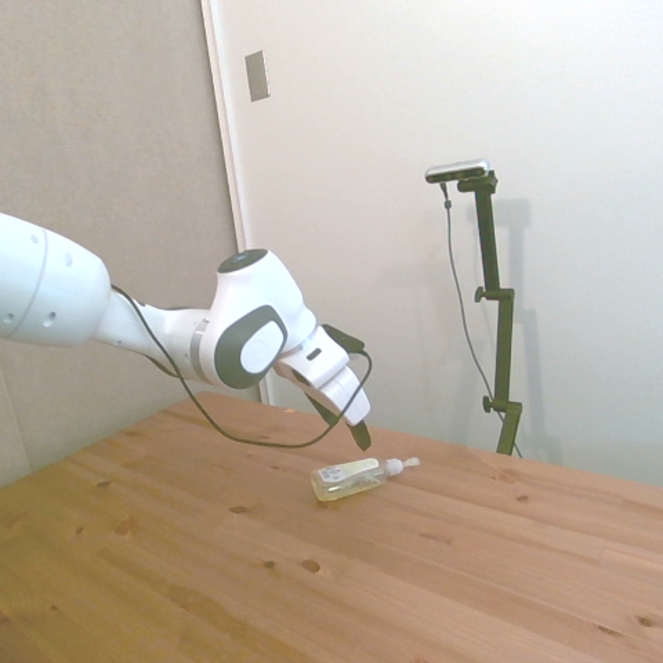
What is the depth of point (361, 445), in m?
0.80
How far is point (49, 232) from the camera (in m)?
0.49
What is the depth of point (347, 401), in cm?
70.5
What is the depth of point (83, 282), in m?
0.50
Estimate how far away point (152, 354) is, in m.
0.70
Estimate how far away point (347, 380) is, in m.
0.70
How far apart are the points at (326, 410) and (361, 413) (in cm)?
15.9
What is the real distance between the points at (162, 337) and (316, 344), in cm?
19.9
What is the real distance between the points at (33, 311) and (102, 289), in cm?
7.0
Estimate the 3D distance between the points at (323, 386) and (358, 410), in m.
0.06
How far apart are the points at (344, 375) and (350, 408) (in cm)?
4.4
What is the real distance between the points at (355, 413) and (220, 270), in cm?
25.3
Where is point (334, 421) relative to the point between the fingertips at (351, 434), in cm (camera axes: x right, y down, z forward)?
-2.3, -1.4, 3.1
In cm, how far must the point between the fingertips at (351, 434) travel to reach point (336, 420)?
4.1
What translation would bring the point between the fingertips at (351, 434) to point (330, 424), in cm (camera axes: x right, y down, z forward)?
-3.0, -1.0, 2.8
